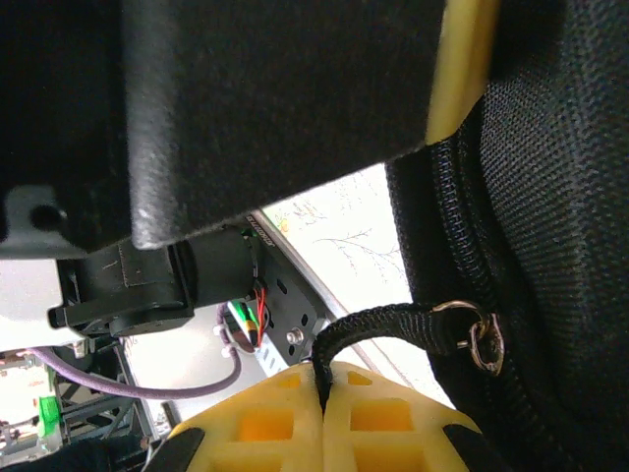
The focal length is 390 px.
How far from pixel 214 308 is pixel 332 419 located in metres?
0.398

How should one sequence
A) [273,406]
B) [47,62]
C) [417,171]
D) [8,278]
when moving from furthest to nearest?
[8,278]
[417,171]
[273,406]
[47,62]

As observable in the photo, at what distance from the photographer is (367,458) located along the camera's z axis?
5.8cm

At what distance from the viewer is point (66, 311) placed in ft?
0.735

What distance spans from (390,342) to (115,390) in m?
0.179

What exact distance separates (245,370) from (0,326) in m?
0.224

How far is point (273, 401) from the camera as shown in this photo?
0.072 metres

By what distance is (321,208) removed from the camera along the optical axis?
0.273 metres

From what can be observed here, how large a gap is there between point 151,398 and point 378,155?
26.4 centimetres

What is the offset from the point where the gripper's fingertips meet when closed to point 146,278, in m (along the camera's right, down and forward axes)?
(-0.112, -0.008, 0.154)

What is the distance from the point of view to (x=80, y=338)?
0.790 ft

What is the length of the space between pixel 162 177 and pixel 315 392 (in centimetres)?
5.3

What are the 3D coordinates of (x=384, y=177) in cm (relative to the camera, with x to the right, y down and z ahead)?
(3.9, -3.4, 22.5)

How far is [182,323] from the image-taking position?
0.922 ft

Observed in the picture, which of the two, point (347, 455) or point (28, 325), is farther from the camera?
point (28, 325)

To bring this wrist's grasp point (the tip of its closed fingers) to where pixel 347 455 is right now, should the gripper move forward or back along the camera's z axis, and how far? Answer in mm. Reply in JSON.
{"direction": "back", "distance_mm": 38}

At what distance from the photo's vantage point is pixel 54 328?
227 millimetres

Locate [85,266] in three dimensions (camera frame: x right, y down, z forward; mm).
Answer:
(-143, 19, 235)

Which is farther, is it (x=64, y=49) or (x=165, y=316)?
(x=165, y=316)

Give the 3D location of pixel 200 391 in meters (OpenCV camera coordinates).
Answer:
(-0.085, 0.113, 0.277)

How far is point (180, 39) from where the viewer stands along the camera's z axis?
39 mm

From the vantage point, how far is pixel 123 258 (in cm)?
24.3

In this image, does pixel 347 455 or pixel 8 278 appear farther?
pixel 8 278

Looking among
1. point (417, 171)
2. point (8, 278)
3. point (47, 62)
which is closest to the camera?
point (47, 62)

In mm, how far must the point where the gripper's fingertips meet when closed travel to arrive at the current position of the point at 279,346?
237

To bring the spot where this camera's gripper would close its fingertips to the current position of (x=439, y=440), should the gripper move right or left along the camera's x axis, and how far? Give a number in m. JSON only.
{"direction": "right", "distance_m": 0.018}

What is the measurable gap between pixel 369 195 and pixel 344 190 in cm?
2.2
